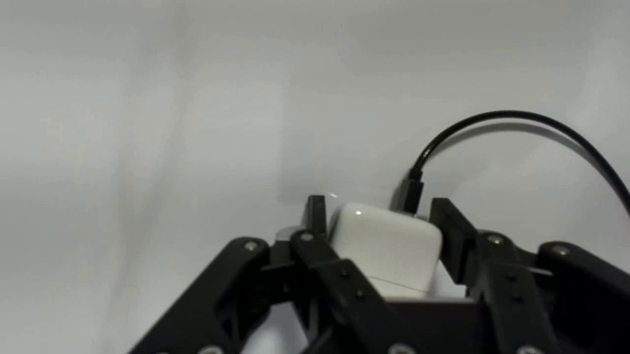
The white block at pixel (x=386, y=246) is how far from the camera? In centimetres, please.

The camera is 14.8 centimetres from the white block at pixel (x=386, y=246).

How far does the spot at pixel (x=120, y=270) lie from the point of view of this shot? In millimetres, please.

It's roughly 155 millimetres from the lens.

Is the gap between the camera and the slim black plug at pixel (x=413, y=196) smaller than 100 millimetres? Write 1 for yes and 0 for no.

0

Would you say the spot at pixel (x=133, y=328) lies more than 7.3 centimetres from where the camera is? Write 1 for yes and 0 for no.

1

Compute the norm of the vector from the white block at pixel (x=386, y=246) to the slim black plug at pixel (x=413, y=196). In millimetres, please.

Looks like 33 millimetres.

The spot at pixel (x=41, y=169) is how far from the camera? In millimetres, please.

145 millimetres or so.

